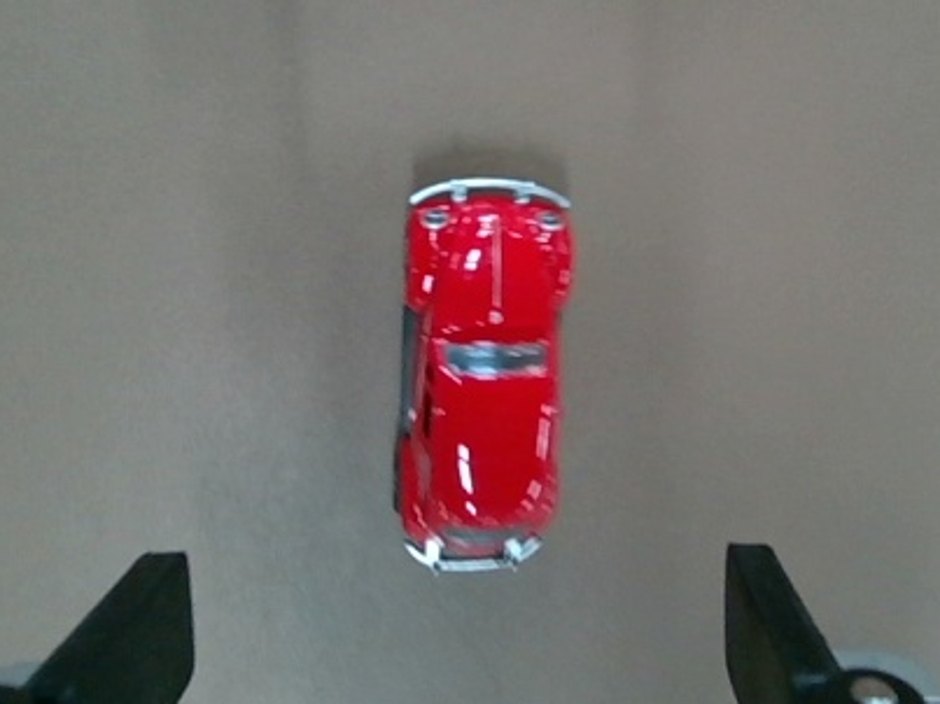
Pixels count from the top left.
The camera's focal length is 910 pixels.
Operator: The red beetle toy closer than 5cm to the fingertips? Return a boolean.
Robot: false
